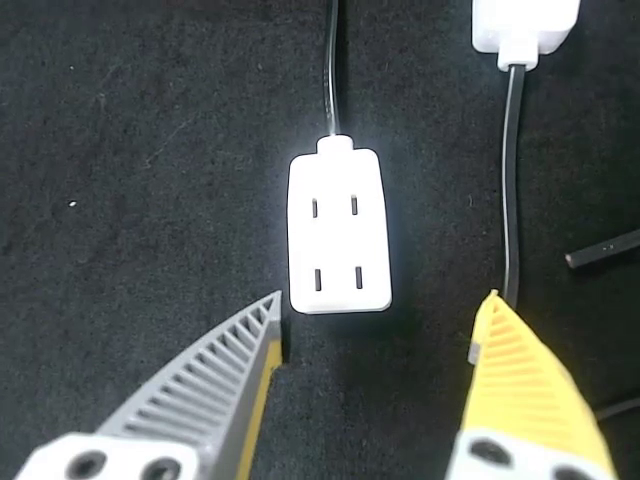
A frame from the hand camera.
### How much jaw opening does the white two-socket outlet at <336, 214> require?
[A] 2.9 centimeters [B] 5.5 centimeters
[A] 2.9 centimeters

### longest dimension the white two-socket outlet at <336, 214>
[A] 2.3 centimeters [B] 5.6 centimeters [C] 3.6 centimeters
[B] 5.6 centimeters

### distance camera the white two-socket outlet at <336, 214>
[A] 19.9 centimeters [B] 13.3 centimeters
[B] 13.3 centimeters

